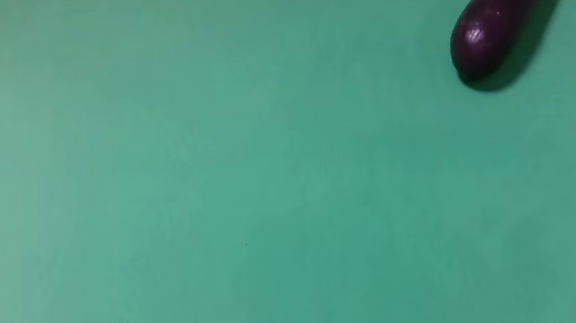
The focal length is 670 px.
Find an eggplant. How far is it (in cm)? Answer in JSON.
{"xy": [497, 22], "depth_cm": 40.2}
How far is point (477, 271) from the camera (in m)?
0.373
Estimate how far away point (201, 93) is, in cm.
42.6
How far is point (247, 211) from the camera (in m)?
0.392
